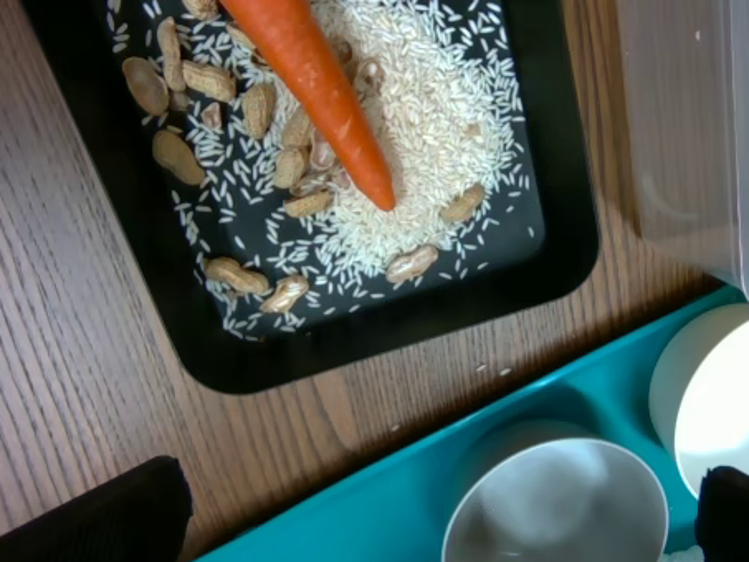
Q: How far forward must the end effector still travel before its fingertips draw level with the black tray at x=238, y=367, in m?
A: Still 0.133 m.
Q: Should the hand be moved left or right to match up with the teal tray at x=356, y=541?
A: Left, that's it.
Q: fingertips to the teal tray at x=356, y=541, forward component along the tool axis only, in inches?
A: Approximately 5.5 in.
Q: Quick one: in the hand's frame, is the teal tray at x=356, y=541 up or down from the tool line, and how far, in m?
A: For the arm to point straight at the teal tray at x=356, y=541, its up/down shift in the gripper frame is 0.183 m down.
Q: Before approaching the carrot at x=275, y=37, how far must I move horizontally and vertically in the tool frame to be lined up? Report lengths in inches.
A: The in-plane displacement from the gripper axis to the carrot at x=275, y=37 amounts to 2.5 in to the left and 2.8 in up.
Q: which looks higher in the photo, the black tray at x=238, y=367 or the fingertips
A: In the photo, the black tray at x=238, y=367 appears higher than the fingertips.
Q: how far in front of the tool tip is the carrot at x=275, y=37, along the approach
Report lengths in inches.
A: Roughly 6.0 in ahead of the tips.
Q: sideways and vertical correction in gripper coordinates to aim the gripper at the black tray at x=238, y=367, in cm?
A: Move the gripper 9.3 cm to the left and 6.3 cm down.
